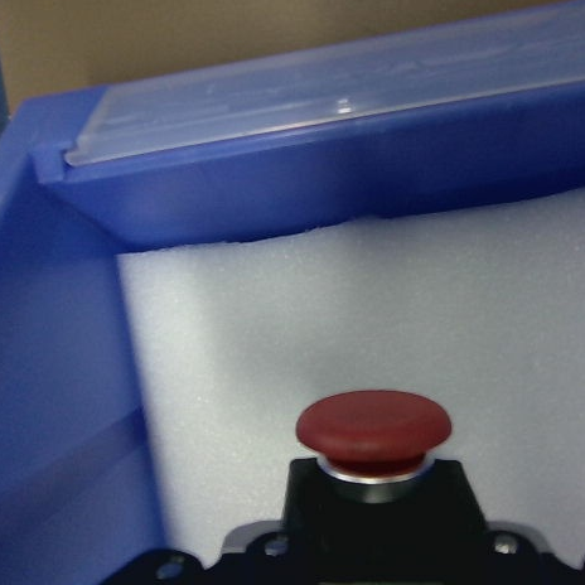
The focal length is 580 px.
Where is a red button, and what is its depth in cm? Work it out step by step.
Pixel: (373, 433)
Endpoints: (296, 433), (449, 433)
Span in pixels = 449 - 296 = 153 px
True span: about 3.7 cm
Depth = focal length * true span / span in pixels = 580 * 3.7 / 153 = 14.0 cm
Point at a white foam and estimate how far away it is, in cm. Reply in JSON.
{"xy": [509, 313], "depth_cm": 18.9}
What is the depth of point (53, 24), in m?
0.222
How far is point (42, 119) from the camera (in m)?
0.168
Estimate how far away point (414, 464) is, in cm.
13.2
